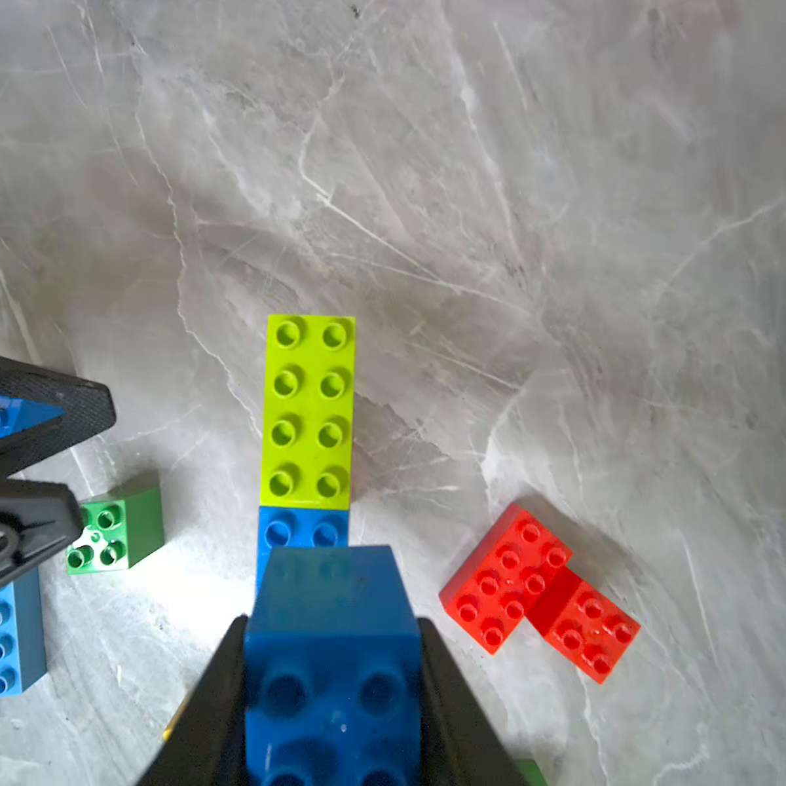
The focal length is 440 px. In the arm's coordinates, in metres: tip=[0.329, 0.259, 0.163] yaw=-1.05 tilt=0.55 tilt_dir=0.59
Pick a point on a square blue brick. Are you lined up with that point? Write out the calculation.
Square blue brick: pixel (293, 528)
Spot straight below the gripper: (335, 643)
Gap right in the picture ≈ -0.018 m
Gap up in the picture ≈ 0.011 m
Picture right, in the arm's axes = (cos(yaw), sin(yaw)) = (cos(-1.05), sin(-1.05)) = (0.498, -0.867)
Picture up, in the arm's axes = (-sin(yaw), cos(yaw)) = (0.867, 0.498)
Move = gap right × picture right + gap up × picture up = -0.018 × (0.498, -0.867) + 0.011 × (0.867, 0.498) = (0.001, 0.021) m
Target = tip + move = (0.329, 0.259) + (0.001, 0.021) = (0.330, 0.280) m
Distance to move = √(0.001² + 0.021²) = 0.021 m
Lined up (within 0.02 m)? 0.021 ≥ 0.02, so no
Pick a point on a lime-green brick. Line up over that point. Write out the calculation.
Lime-green brick: pixel (311, 345)
Spot straight below the gripper: (335, 643)
Gap right in the picture ≈ -0.012 m
Gap up in the picture ≈ 0.070 m
Picture right, in the arm's axes = (cos(yaw), sin(yaw)) = (cos(-1.05), sin(-1.05)) = (0.498, -0.867)
Picture up, in the arm's axes = (-sin(yaw), cos(yaw)) = (0.867, 0.498)
Move = gap right × picture right + gap up × picture up = -0.012 × (0.498, -0.867) + 0.070 × (0.867, 0.498) = (0.055, 0.045) m
Target = tip + move = (0.329, 0.259) + (0.055, 0.045) = (0.384, 0.304) m
Distance to move = √(0.055² + 0.045²) = 0.071 m
Lined up to begin with (within 0.02 m)? 0.071 ≥ 0.02, so no
